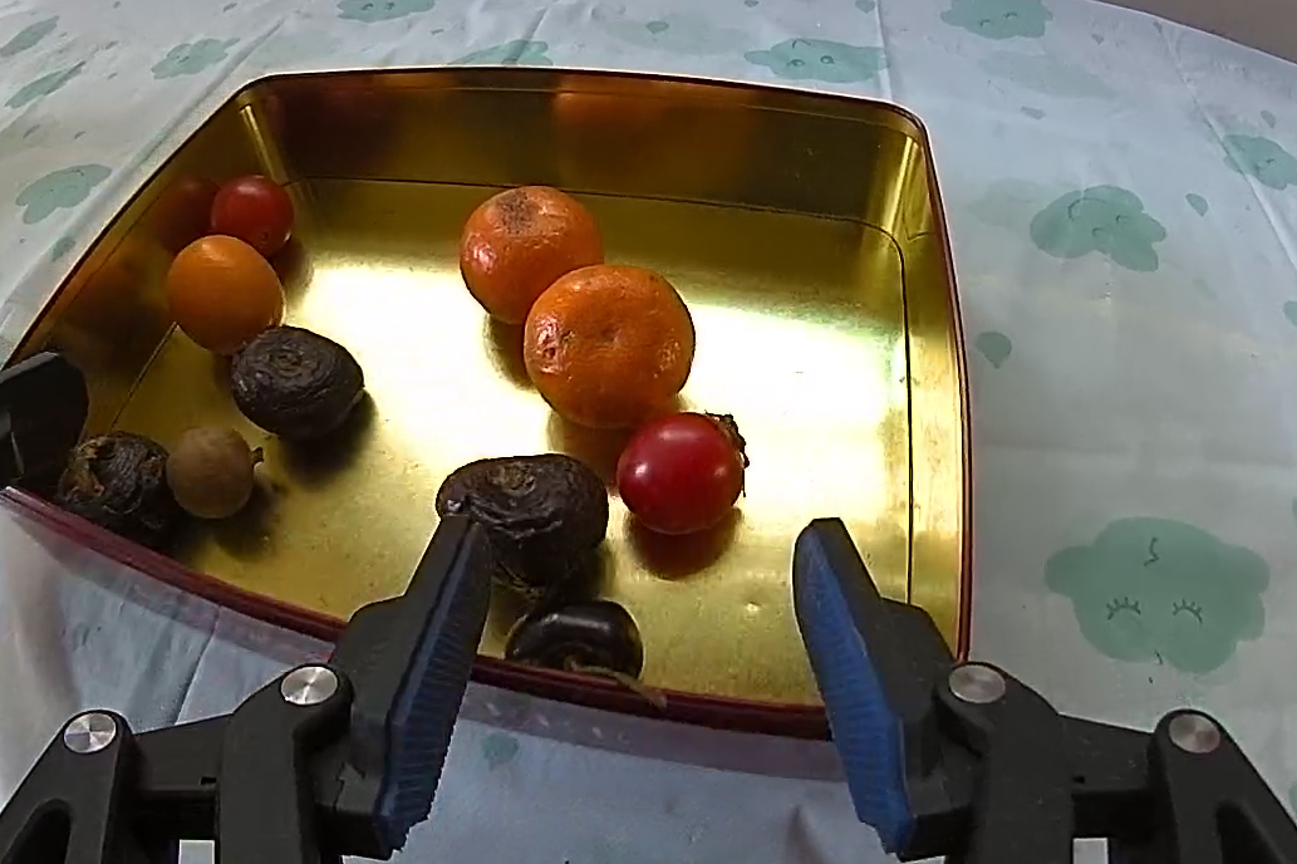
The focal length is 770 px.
> In pixel coordinates with the origin at the top-left and y increasing downward, which has the larger y value: the dark wrinkled fruit at (x=543, y=509) or the orange at (x=605, y=333)?
the dark wrinkled fruit
> If a banner gradually covered the image from the top down, which of the dark wrinkled fruit at (x=543, y=509) or the orange at (x=605, y=333) would be hidden first?
the orange
